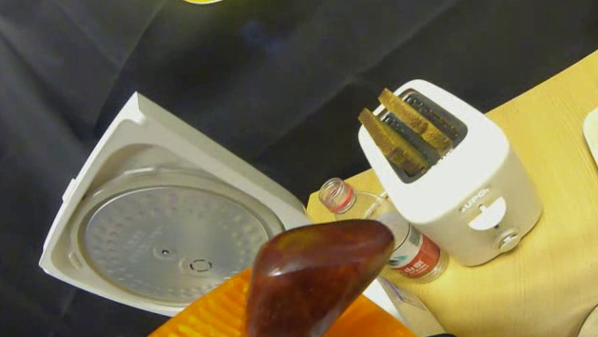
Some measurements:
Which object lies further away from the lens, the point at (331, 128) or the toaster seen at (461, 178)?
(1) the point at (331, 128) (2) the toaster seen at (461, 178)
(1) the point at (331, 128)
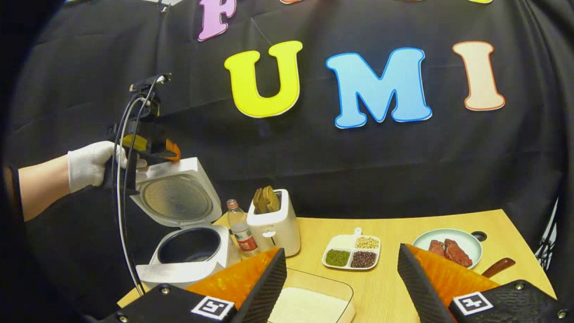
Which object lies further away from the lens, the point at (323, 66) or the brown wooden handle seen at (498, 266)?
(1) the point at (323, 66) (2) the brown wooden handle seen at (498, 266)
(1) the point at (323, 66)
